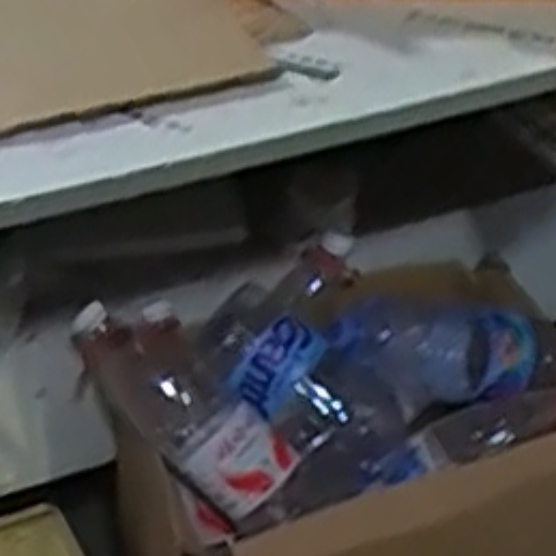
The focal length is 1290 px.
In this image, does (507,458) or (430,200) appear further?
(430,200)

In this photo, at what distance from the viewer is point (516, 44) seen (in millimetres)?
1027

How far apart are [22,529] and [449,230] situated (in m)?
0.59

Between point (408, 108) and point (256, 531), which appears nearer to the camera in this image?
point (408, 108)

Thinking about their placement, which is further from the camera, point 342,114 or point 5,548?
point 5,548

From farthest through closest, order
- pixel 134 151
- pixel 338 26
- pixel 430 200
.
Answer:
pixel 430 200
pixel 338 26
pixel 134 151

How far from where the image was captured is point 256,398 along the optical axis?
1239 millimetres

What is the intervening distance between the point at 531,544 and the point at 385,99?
55.2 centimetres

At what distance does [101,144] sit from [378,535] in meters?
0.48

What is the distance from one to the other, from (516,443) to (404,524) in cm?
13.6

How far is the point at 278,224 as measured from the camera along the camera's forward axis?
138.5cm

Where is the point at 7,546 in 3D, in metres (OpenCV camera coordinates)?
(-0.309, 0.307, 1.453)

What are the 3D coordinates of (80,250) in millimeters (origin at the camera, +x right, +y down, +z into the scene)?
(-202, -28, 1306)

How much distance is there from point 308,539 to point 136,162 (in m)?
0.44

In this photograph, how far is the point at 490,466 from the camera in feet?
3.95

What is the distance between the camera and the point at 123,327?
131.9 cm

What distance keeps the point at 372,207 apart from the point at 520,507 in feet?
1.20

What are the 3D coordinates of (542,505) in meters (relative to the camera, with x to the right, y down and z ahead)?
(0.256, 0.221, 1.259)

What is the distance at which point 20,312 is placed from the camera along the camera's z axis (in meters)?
1.32

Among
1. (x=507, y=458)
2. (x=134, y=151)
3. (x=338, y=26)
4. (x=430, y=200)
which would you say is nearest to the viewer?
(x=134, y=151)

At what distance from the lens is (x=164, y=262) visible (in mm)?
1363

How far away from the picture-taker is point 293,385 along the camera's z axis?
1.25 metres

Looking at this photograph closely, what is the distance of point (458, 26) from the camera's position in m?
1.04
